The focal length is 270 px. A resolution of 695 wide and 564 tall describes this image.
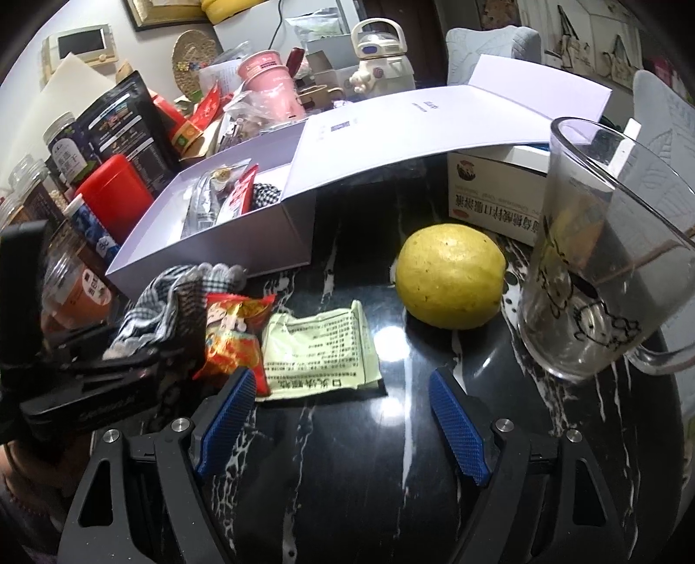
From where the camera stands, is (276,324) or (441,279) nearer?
(441,279)

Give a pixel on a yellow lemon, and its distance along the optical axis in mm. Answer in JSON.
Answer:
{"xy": [450, 276], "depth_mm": 110}

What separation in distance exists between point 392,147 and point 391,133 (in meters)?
0.029

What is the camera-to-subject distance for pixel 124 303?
0.260 m

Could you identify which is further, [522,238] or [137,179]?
[137,179]

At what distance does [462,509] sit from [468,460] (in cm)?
5.1

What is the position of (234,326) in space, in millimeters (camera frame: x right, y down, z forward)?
(-62, 17, 144)

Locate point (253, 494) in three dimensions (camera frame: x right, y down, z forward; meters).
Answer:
(-0.049, 0.109, 0.111)

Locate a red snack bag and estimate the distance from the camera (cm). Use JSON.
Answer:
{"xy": [235, 339], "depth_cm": 14.1}

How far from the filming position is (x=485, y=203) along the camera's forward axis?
0.165 meters

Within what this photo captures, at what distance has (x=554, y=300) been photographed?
8.3cm

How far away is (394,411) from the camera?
4.94 inches

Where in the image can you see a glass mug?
(608, 282)

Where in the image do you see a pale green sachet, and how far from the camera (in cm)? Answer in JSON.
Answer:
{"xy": [322, 352], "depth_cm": 14.4}

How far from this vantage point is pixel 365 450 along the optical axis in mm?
117

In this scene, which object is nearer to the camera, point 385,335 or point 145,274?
point 385,335

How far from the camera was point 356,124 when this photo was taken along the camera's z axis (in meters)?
0.206

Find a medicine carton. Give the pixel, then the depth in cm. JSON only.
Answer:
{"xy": [491, 208], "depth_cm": 16.4}

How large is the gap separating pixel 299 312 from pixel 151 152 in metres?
0.388

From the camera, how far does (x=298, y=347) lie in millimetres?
150

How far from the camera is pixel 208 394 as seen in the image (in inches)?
6.14

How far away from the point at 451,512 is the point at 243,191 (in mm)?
303
